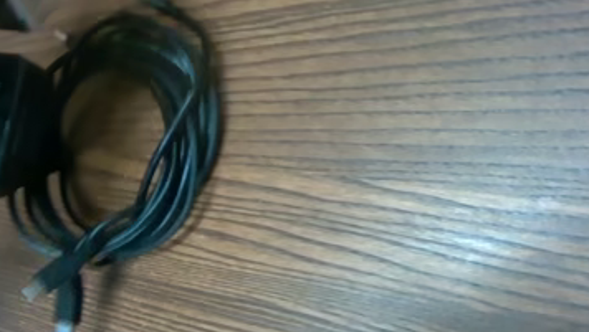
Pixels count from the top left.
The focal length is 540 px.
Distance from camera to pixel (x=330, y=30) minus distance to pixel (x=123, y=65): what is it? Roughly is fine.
Just about -5 cm.
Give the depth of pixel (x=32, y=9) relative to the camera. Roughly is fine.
That's 30 cm.
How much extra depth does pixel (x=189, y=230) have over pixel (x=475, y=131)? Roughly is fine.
Pixel (x=189, y=230) is farther by 5 cm.
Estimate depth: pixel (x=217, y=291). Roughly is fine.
Roughly 30 cm from the viewpoint.
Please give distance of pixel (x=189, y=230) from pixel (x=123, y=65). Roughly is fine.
That's roughly 12 cm.
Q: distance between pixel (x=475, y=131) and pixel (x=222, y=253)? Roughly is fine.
My estimate is 15 cm.
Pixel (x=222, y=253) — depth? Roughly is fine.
About 30 cm from the camera.
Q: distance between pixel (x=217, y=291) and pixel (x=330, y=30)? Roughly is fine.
Roughly 16 cm in a straight line.
